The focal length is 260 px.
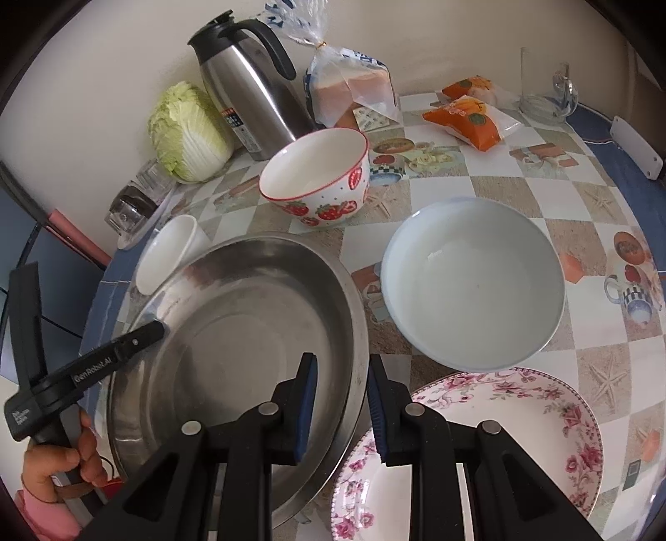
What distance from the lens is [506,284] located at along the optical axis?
5.93 inches

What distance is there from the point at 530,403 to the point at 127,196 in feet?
2.354

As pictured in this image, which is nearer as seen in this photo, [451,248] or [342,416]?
[342,416]

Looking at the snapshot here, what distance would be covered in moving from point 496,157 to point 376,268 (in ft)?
0.665

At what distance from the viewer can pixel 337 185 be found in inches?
7.65

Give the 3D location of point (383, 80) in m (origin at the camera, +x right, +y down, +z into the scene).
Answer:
(0.059, -0.275, 0.242)

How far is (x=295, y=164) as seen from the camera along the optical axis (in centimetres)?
25.9

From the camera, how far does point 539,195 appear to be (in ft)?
0.608

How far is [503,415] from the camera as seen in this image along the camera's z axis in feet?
0.412

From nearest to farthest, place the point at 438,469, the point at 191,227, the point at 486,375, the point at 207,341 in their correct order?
the point at 438,469
the point at 486,375
the point at 207,341
the point at 191,227

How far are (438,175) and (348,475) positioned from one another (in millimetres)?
280

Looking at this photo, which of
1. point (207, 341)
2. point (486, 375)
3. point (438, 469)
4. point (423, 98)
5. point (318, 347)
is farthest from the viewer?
point (423, 98)

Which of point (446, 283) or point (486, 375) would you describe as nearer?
point (486, 375)

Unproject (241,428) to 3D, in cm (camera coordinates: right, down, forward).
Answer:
(-2.9, 4.1, 6.6)

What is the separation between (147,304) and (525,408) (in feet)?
1.082

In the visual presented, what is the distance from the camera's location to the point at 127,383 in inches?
6.52

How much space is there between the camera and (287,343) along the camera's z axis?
169 mm

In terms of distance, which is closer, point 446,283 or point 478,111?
point 446,283

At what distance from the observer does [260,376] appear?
6.47 inches

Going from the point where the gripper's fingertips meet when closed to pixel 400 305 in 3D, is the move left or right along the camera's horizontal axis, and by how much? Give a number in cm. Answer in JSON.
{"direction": "right", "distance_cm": 3.5}

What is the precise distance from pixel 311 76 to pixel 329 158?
0.454 ft

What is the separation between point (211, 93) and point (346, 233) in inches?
13.29

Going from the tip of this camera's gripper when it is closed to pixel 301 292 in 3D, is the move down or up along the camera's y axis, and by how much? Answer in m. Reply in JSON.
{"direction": "up", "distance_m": 0.037}

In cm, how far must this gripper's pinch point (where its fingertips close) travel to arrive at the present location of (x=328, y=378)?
2.4

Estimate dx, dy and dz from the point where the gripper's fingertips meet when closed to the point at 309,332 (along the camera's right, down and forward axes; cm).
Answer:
(-2.0, -1.1, 3.6)

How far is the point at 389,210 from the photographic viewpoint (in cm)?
23.9

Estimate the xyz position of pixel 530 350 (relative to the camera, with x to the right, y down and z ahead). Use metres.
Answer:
(0.098, 0.029, 0.101)
